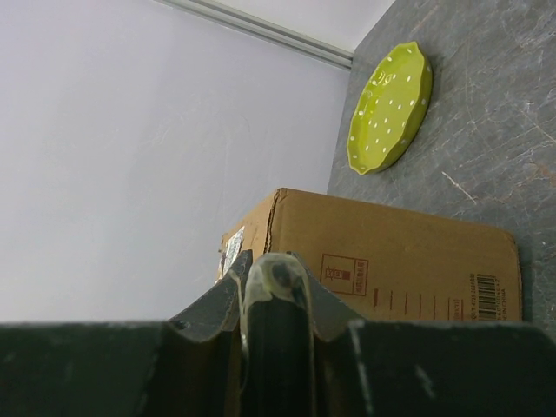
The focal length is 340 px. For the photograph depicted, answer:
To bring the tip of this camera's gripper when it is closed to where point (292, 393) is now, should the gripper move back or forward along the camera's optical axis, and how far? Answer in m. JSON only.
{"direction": "back", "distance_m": 0.084}

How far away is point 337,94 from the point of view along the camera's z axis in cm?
82.7

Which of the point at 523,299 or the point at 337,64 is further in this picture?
the point at 337,64

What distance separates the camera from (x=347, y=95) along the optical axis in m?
0.737

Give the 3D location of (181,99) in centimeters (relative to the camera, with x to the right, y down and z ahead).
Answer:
(-20.7, -23.9, 73.6)

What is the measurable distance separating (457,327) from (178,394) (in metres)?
0.032

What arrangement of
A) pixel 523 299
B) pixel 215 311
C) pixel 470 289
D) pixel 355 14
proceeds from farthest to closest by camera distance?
pixel 355 14 > pixel 523 299 > pixel 470 289 > pixel 215 311

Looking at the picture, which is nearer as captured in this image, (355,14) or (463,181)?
(463,181)

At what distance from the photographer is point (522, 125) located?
28.2 centimetres

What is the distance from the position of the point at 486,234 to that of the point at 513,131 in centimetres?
11.4

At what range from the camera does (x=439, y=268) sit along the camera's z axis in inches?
8.65

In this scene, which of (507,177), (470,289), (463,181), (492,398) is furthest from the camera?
(463,181)

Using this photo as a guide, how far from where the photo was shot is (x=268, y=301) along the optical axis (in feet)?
0.245

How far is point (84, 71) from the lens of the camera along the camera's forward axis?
0.694m

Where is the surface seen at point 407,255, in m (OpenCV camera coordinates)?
(0.083, 0.030, 0.215)

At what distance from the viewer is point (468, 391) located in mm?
30

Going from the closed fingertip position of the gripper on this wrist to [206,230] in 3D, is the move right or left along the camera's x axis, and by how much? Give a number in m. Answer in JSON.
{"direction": "left", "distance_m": 0.146}

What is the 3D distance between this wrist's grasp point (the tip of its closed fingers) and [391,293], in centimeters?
9.7

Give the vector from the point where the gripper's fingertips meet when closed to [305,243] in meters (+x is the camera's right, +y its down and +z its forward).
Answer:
(0.019, -0.001, 0.051)

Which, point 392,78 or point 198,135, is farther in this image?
point 198,135

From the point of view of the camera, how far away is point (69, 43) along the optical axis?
0.693 metres

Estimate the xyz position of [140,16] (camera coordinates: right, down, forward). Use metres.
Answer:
(-0.297, -0.423, 0.734)

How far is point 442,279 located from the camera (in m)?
0.219

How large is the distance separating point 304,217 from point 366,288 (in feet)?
0.185

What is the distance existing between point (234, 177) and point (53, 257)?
385 mm

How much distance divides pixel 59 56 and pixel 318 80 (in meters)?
0.561

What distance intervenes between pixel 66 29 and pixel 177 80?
0.790 ft
